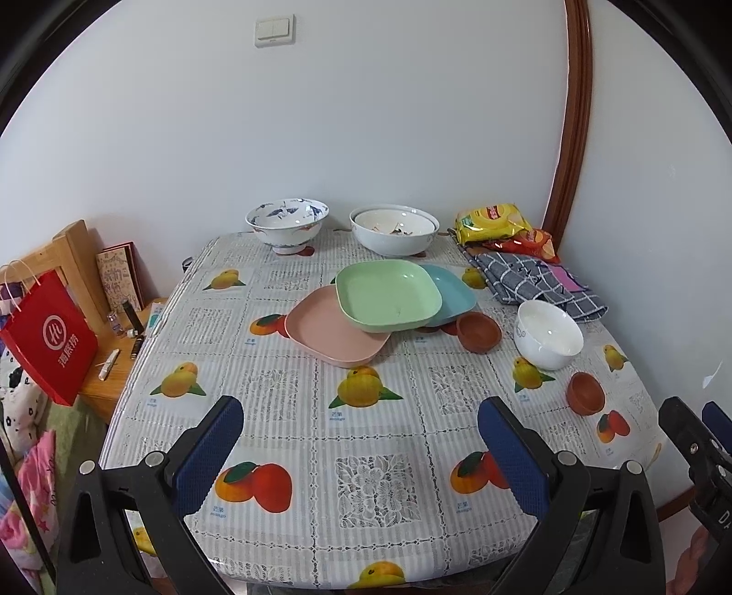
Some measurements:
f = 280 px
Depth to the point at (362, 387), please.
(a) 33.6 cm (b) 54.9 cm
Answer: a
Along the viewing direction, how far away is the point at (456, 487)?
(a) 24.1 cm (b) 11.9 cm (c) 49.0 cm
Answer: a
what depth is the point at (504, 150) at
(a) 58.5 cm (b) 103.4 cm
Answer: a
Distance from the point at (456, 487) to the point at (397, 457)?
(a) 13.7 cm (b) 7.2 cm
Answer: b
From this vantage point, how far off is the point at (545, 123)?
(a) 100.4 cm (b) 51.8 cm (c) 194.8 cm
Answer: b
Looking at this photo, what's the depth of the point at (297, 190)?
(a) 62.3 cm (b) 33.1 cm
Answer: a
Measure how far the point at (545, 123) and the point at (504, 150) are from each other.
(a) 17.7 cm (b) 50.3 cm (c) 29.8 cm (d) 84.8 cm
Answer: a
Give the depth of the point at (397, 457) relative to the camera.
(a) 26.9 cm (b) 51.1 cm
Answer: a
